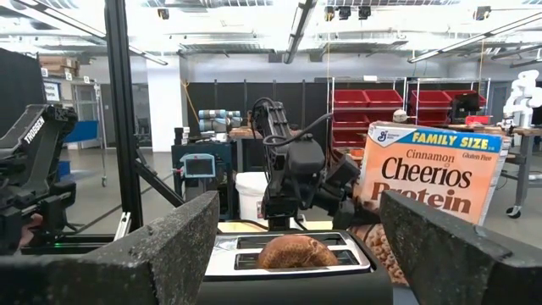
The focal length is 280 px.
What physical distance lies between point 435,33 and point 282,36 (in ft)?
8.047

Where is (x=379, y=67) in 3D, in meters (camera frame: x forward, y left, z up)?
(4.720, -1.850, 1.498)

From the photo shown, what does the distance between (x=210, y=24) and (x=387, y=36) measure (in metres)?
2.816

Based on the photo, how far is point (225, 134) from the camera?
100.72 inches

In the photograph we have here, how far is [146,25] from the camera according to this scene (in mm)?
4086

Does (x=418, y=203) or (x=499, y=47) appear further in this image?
(x=499, y=47)

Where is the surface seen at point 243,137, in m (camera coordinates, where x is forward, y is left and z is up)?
(2.533, 0.268, 0.151)

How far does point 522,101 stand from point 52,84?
512.9 cm

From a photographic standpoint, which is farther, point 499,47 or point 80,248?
point 499,47

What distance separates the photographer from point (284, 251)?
0.917ft

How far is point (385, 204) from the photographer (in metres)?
0.102

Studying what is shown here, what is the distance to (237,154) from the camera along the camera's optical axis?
2.687 meters

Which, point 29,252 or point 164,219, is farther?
point 29,252

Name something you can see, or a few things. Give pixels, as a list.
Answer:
- brown ring bread (296, 252)

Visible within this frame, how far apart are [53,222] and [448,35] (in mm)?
5434

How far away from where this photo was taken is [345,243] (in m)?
0.338

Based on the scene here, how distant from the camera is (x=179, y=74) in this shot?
468.9 centimetres

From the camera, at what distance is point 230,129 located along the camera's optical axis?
273.6 centimetres
